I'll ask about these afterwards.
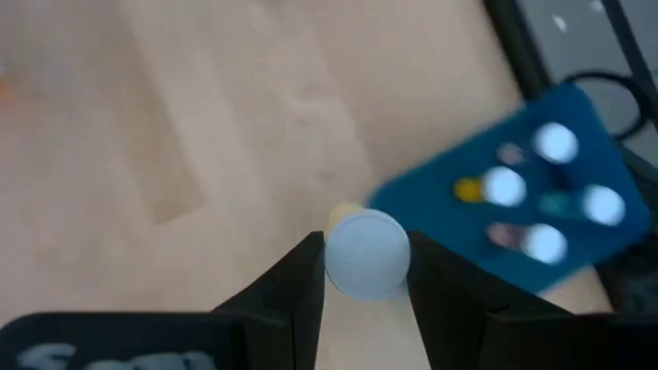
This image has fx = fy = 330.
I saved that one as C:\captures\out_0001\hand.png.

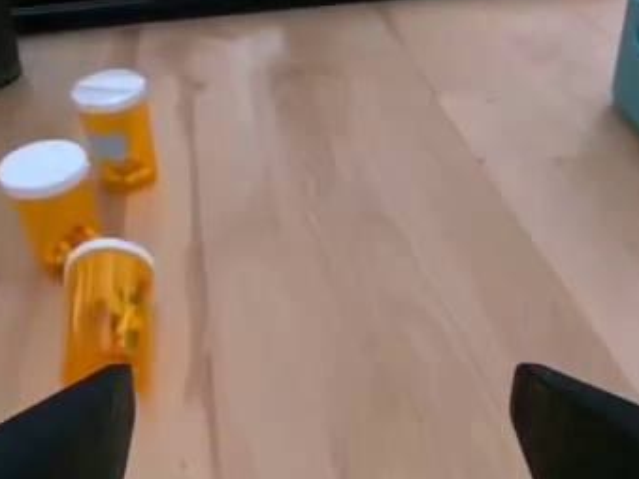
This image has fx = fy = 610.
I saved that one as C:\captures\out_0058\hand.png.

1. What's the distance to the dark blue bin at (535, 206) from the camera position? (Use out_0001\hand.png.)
30.6 cm
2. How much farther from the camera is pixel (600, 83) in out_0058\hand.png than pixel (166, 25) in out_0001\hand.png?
22.4 cm
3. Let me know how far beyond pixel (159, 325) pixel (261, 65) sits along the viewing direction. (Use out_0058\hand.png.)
23.0 cm
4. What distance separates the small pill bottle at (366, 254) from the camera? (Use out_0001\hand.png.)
9.8 cm
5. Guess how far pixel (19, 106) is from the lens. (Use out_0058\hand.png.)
48.2 cm
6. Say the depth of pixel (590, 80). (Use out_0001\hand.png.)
31.4 cm
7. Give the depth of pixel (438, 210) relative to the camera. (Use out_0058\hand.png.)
37.9 cm
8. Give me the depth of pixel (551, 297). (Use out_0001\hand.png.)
30.7 cm
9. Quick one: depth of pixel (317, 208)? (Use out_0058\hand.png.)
38.0 cm
